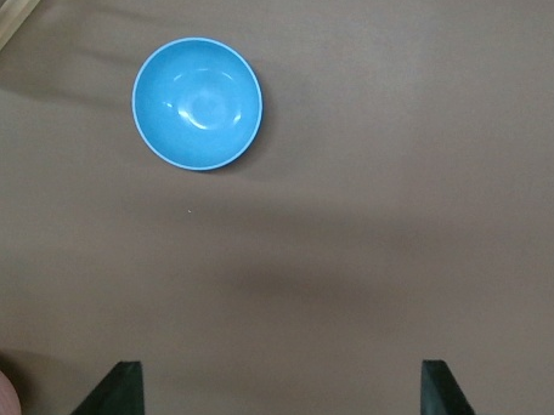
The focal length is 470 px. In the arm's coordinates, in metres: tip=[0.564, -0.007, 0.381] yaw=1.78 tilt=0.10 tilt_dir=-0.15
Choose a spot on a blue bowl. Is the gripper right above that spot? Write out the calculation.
Blue bowl: pixel (197, 92)
Where the gripper would land: (316, 186)
Offset right in the image ≈ -0.128 m
Offset up in the image ≈ 0.108 m
Image right, in the arm's axes = (cos(yaw), sin(yaw)) = (cos(1.78), sin(1.78)) = (-0.208, 0.978)
Image up, in the arm's axes = (-sin(yaw), cos(yaw)) = (-0.978, -0.208)
Move = offset right * image right + offset up * image up = -0.128 * (-0.208, 0.978) + 0.108 * (-0.978, -0.208) = (-0.079, -0.148) m
Goal = tip + move = (0.564, -0.007) + (-0.079, -0.148) = (0.485, -0.155) m
Distance to move = sqrt((-0.079)^2 + (-0.148)^2) = 0.168 m
Lined up (within 0.02 m)? 0.168 >= 0.02, so no
